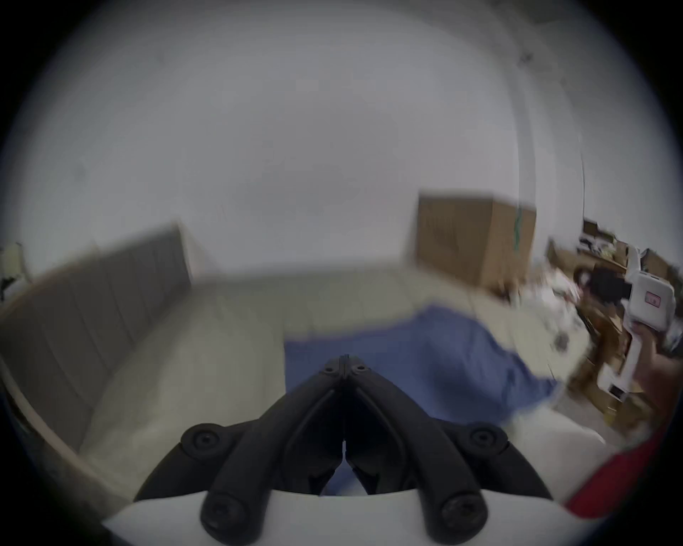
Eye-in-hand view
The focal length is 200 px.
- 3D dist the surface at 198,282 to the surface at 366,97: 1.585 m
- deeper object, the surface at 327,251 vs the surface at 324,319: the surface at 327,251
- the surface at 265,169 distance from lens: 0.987 m
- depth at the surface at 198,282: 1.058 m
